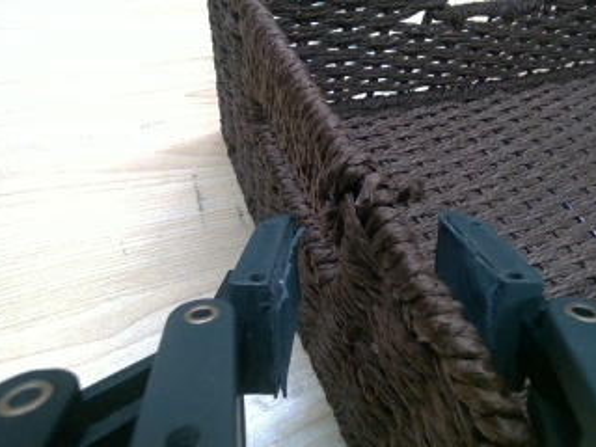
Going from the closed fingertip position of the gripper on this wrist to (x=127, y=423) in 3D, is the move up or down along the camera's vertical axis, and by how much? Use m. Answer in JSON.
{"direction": "down", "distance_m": 0.023}

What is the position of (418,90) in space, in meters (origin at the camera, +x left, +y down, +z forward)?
(-0.086, -0.096, 0.284)

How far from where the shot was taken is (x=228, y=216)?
23.3cm

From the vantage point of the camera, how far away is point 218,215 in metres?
0.23

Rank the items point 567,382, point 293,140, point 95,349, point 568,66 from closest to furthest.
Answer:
point 567,382, point 293,140, point 95,349, point 568,66

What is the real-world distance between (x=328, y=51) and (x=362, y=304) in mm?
194

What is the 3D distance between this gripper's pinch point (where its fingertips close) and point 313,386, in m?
0.09

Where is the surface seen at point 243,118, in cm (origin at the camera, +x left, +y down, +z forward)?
(2.6, -5.0, 19.4)

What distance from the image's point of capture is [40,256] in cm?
21.4

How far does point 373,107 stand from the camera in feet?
0.92

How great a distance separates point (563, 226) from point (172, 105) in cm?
26.8

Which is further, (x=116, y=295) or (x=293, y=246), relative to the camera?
(x=116, y=295)

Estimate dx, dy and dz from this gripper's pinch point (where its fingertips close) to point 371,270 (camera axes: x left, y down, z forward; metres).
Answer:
(0.002, 0.002, -0.028)

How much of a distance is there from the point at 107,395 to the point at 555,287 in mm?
216

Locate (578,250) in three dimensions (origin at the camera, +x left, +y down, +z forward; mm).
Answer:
(-159, 15, 218)

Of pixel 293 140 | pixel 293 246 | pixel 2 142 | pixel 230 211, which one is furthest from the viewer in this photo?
pixel 2 142

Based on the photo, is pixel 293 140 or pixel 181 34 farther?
pixel 181 34

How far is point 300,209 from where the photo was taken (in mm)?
128

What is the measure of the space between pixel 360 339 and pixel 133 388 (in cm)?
5.3

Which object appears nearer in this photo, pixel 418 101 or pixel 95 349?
pixel 95 349

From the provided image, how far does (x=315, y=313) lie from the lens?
14.7 centimetres

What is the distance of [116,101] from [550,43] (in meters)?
0.33

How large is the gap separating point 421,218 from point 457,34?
0.445 feet

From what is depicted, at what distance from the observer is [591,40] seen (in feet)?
1.01

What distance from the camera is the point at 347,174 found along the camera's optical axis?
0.09 m

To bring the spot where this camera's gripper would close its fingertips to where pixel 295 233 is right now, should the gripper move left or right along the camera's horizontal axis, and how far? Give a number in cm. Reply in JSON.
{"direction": "left", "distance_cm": 1.8}

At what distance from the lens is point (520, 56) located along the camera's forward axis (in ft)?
0.96
